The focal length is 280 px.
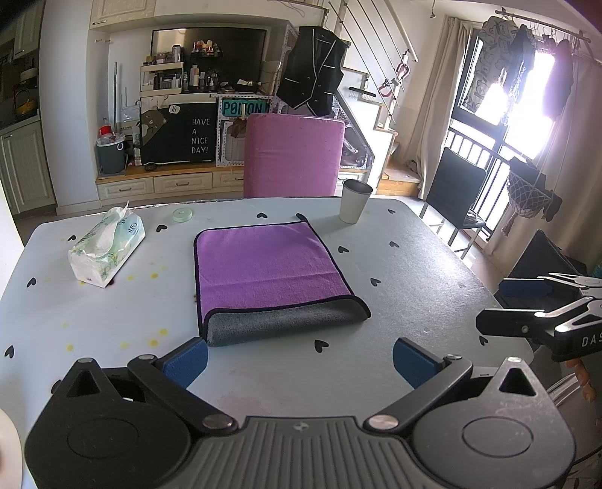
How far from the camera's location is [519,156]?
6.121 feet

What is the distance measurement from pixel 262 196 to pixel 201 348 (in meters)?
2.03

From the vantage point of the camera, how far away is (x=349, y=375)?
1.384 feet

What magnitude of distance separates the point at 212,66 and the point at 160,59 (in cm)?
41.7

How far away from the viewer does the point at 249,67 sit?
1.91 meters

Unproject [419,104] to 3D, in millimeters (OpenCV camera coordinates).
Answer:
(1371, -1951, 2574)

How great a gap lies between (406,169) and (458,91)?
1180 millimetres

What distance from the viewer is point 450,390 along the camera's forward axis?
0.07 metres

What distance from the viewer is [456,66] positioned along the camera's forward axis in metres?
1.99

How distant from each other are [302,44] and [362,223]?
65.94 inches

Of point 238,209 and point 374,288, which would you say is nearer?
point 374,288

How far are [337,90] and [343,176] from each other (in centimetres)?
86.9

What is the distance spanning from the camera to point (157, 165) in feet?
6.37

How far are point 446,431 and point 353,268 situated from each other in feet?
1.89

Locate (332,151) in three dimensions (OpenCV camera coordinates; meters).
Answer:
(0.261, -0.969, 2.053)

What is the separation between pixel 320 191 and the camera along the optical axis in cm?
224.1

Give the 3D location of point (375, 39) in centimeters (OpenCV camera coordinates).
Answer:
(61.3, -189.3, 161.0)

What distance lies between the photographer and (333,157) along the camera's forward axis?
2.09 m

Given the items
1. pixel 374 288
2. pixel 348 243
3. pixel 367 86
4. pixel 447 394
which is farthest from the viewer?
pixel 367 86

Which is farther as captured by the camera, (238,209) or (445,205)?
(445,205)

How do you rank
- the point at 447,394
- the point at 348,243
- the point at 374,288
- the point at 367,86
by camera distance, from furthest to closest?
the point at 367,86 → the point at 348,243 → the point at 374,288 → the point at 447,394

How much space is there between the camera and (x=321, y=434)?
0.06 m

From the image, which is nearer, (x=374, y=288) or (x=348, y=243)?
(x=374, y=288)
